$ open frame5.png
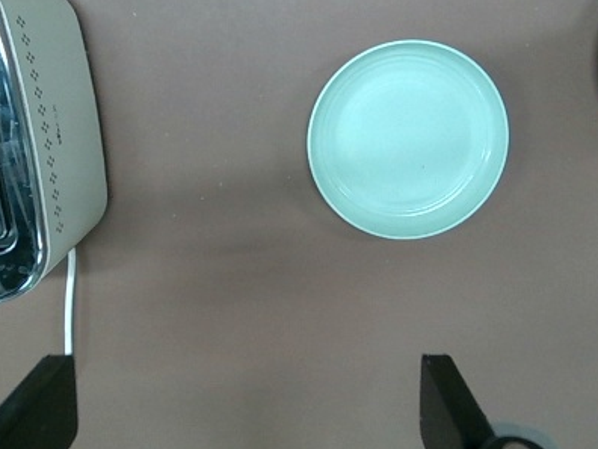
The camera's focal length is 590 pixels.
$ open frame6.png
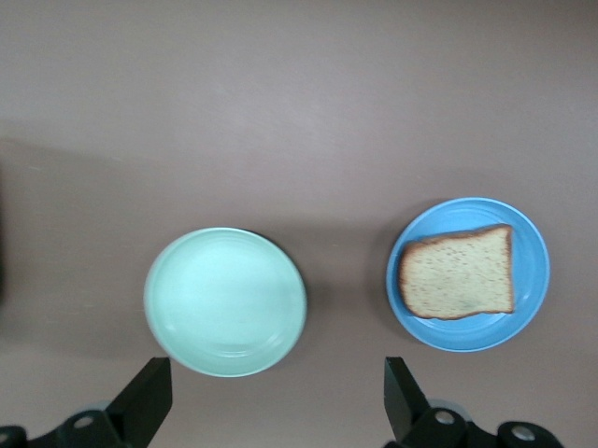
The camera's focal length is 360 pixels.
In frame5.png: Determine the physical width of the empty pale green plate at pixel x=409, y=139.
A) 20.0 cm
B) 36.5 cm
A
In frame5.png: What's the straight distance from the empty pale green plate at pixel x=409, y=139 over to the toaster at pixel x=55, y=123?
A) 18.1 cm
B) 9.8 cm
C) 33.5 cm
C
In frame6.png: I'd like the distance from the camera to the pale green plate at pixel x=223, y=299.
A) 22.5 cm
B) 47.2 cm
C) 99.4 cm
B
